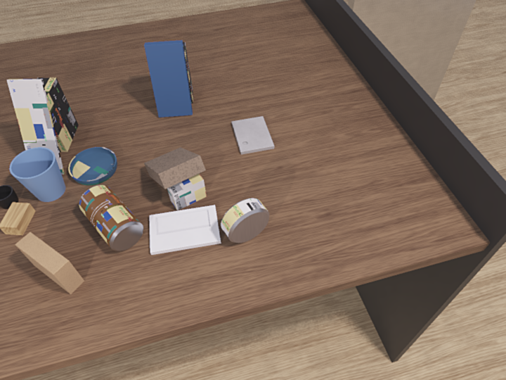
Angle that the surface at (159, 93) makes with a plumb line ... 13 deg
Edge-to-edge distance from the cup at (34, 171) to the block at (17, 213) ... 2.1 centimeters
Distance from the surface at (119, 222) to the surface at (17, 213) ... 22.4 centimeters
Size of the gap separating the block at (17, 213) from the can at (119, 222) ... 10.7 centimeters
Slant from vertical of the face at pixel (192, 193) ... 0 deg
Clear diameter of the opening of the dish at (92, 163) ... 9.4 centimeters
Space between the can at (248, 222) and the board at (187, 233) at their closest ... 1.5 centimeters
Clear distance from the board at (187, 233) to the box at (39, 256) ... 11.9 centimeters
